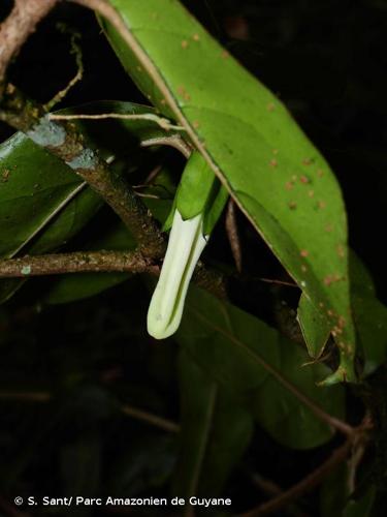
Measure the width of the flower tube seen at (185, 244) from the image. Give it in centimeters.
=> about 0.8 cm
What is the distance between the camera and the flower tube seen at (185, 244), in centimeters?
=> about 23.3 cm
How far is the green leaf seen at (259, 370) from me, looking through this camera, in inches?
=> about 14.0 in
